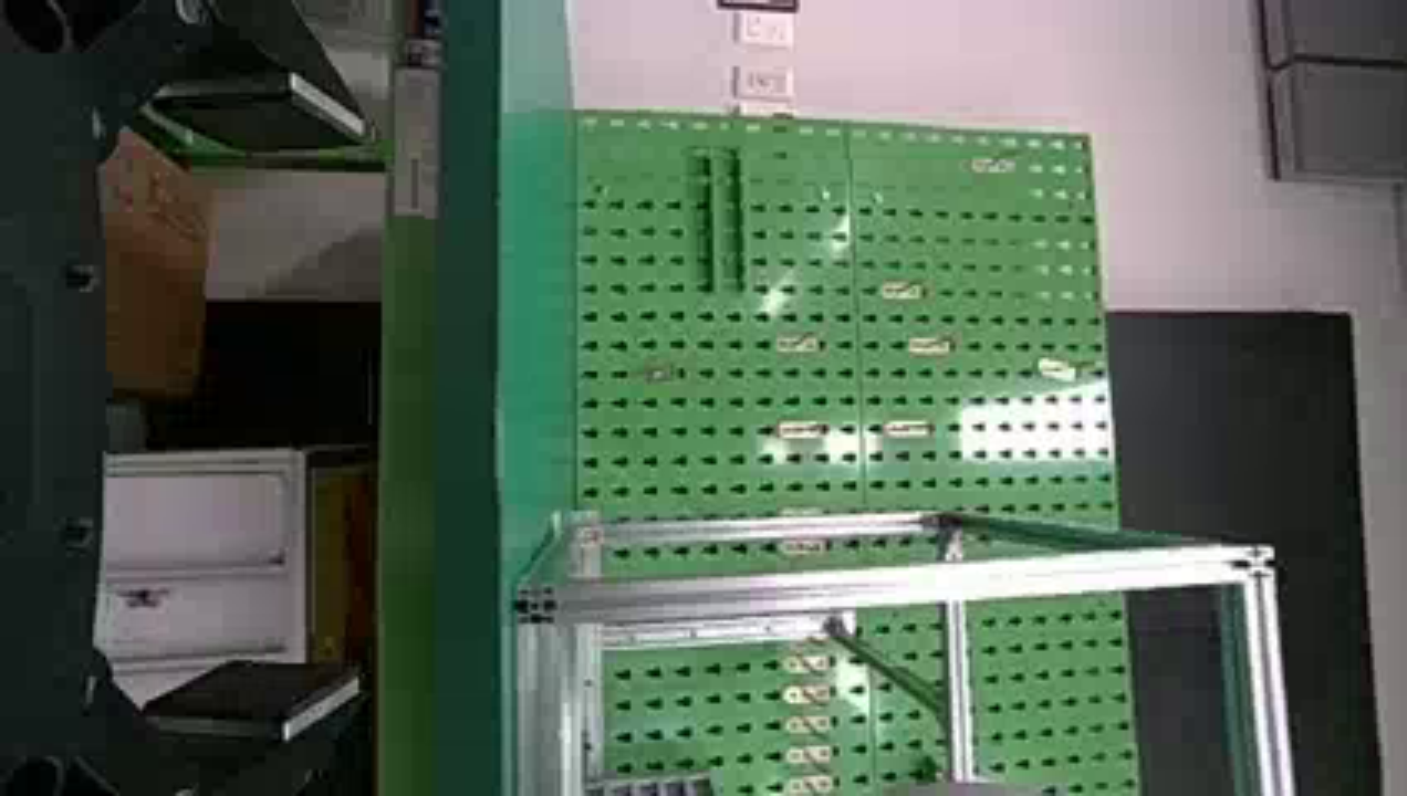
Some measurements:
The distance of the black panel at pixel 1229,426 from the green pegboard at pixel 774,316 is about 39.2in.
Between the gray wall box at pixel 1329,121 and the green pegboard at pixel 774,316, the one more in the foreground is the green pegboard.
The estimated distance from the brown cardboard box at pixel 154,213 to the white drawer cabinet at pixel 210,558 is 18.5in.
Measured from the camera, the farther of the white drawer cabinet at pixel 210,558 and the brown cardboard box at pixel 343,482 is the brown cardboard box.
